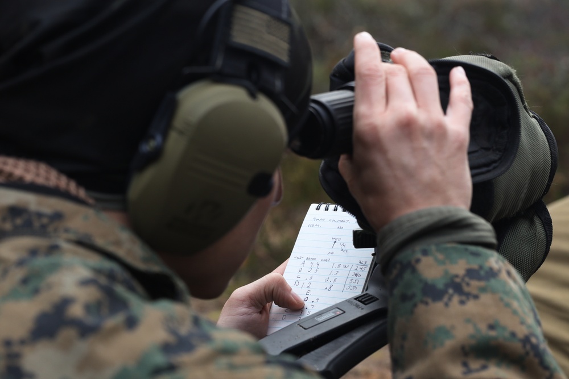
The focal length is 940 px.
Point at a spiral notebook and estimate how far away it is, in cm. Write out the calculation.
Position in the image: (323, 264)
Endpoints: (269, 333), (346, 212)
Apparent size = √((346 - 269)² + (333 - 212)²) = 143 px
Actual size ≈ 11.3 cm
Distance from the camera = focal length · actual size / apparent size = 940 · 11.3 / 143 = 74.3 cm
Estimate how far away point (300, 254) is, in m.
0.759
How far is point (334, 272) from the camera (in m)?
0.733
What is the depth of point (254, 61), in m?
0.522
